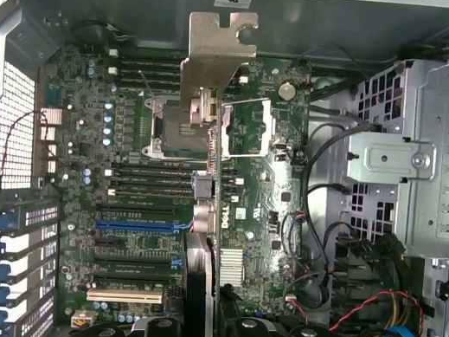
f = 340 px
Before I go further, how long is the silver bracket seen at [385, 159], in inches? 3.3in
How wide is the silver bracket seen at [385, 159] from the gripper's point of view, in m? 0.047m
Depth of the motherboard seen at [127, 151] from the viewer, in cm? 39.5cm
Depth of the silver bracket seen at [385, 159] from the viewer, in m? 0.325m
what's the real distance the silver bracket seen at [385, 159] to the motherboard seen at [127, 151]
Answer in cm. 26.9cm
